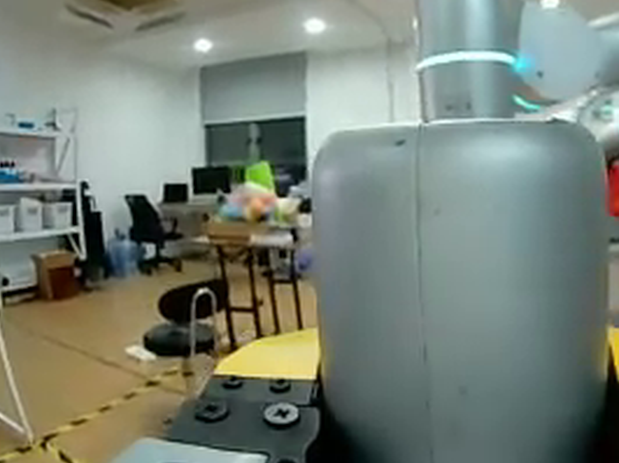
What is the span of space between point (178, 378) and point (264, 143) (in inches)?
141.22

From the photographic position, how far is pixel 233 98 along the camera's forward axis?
5737mm

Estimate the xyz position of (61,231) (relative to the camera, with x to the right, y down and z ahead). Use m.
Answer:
(-2.462, 0.137, 4.419)

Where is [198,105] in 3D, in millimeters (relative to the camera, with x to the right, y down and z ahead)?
(-1438, -1470, 5973)

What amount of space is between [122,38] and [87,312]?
9.222 ft

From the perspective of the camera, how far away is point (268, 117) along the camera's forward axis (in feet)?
18.305

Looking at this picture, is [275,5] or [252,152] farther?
[252,152]

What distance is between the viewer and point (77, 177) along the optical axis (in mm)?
4726

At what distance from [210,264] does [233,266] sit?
0.724 m

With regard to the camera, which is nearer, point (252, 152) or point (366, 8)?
point (366, 8)

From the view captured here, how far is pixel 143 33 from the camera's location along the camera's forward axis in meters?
4.663

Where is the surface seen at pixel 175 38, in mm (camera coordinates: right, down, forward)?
(-1511, -1886, 4808)

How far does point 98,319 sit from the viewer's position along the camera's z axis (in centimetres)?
349.9

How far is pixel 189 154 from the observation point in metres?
6.052

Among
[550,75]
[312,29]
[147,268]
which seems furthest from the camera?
[147,268]

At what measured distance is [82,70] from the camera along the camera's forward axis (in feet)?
15.625

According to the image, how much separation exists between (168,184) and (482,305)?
628.4cm

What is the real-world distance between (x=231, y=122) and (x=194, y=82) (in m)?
0.823

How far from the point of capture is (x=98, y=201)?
16.925ft

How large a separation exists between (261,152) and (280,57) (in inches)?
43.62

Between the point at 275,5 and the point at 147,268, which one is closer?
the point at 275,5

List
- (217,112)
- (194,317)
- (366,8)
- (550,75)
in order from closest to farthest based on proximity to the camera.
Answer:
(550,75), (194,317), (366,8), (217,112)

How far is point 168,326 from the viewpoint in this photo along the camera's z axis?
75.64 inches
